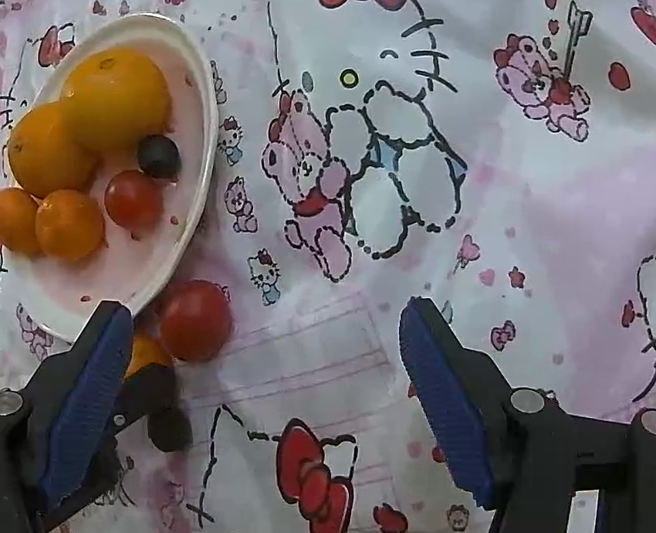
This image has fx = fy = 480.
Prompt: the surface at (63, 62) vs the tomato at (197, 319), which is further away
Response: The surface at (63, 62) lies farther out.

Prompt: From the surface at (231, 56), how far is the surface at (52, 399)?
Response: Straight line: 7.9 inches.

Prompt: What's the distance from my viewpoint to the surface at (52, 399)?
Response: Around 3.0 inches.

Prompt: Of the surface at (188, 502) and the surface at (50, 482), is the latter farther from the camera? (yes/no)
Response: no

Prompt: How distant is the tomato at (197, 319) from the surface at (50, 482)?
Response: Roughly 5.6 inches in a straight line.

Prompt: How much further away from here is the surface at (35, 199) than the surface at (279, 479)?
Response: Just about 2.5 inches.

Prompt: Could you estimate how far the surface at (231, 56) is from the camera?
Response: Its depth is about 8.8 inches.

